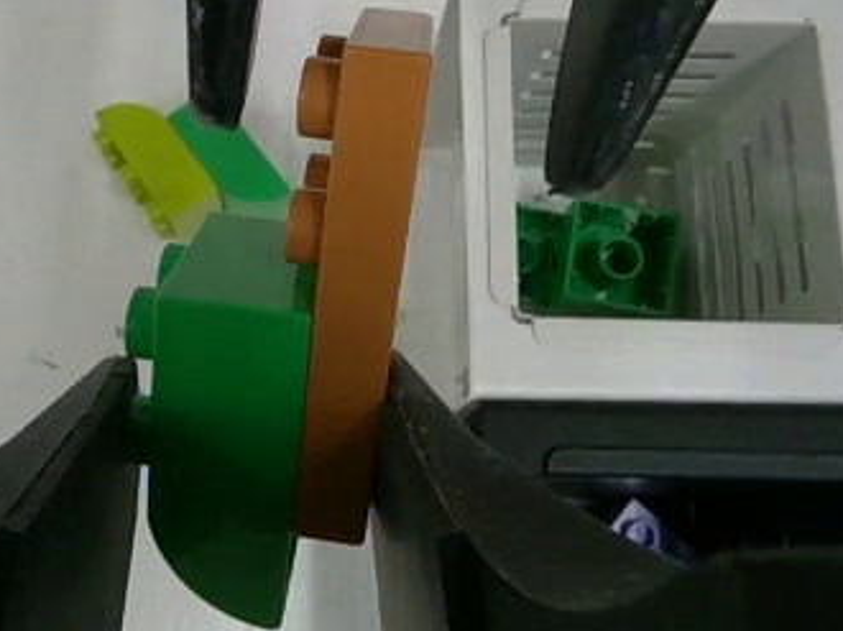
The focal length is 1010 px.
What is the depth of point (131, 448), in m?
0.132
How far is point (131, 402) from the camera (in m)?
0.132
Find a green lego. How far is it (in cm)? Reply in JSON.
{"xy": [226, 318], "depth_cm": 12.0}
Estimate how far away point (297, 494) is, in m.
0.128
